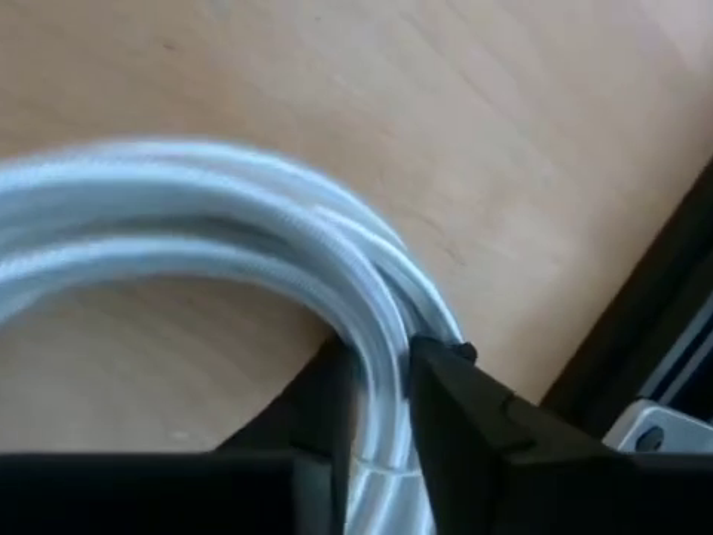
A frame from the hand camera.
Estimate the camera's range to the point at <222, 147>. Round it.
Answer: 3 inches from the camera.
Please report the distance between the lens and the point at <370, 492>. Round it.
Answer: Around 5 inches.
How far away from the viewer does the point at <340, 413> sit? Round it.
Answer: I'd estimate 3 inches.
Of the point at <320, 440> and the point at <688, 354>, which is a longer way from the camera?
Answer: The point at <688, 354> is deeper.
